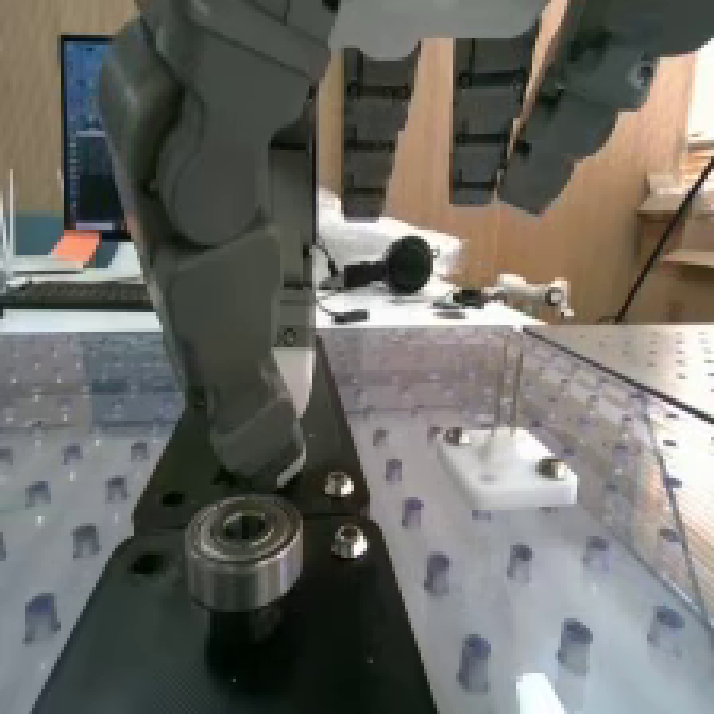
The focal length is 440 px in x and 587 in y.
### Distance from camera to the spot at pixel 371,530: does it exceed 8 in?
no

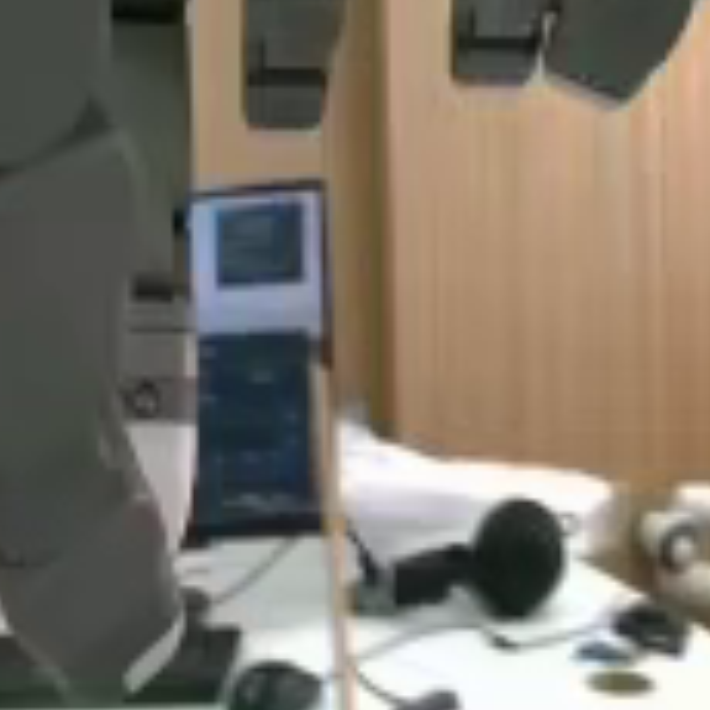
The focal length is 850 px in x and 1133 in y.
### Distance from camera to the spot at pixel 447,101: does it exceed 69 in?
yes

